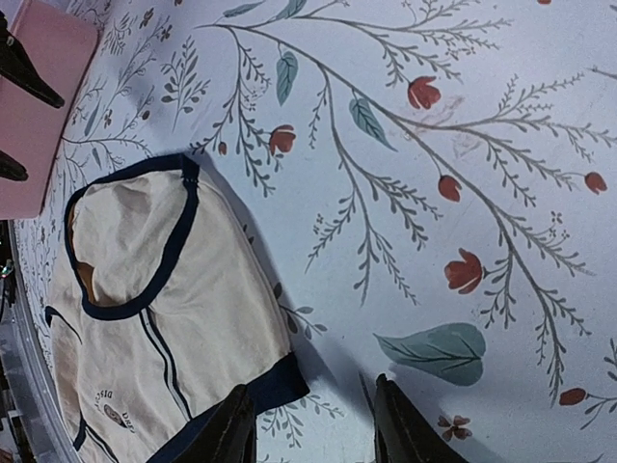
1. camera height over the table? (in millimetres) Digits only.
96
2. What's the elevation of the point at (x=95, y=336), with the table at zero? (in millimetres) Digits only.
16
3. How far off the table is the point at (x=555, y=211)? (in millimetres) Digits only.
0
